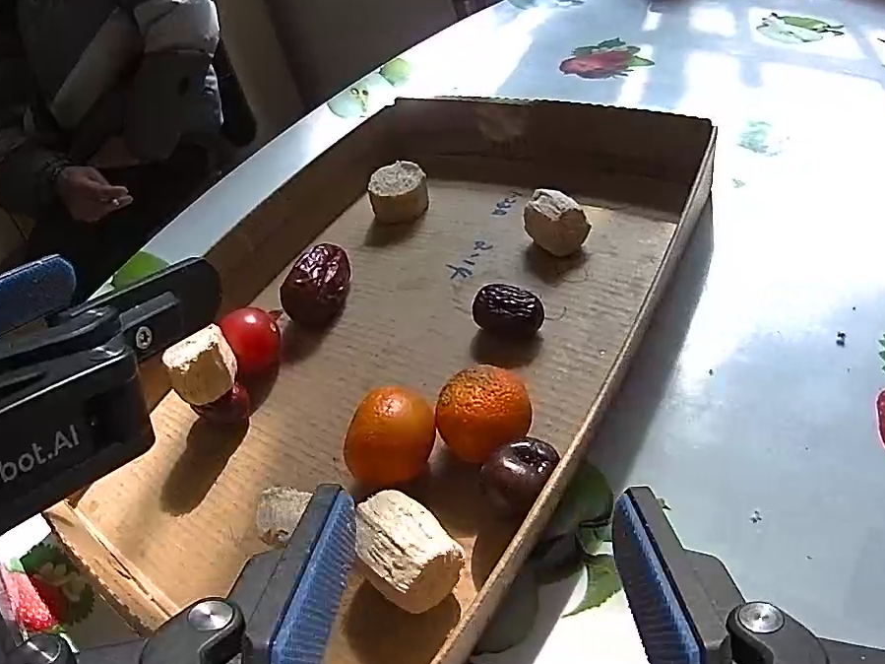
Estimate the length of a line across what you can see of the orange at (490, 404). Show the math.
Actual span ~ 3.1 cm
Edges: (441, 435), (524, 384)
Apparent span = sqrt((524 - 441)**2 + (435 - 384)**2) = 97 px
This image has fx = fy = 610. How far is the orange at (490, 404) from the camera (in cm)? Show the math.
Depth = focal length * actual span / apparent span = 610 * 3.1 / 97 = 19.5 cm
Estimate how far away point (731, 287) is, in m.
0.237
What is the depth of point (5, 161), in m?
0.786
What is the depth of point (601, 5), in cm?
54.3
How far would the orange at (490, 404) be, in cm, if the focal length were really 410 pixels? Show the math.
Depth = focal length * actual span / apparent span = 410 * 3.1 / 97 = 13.1 cm
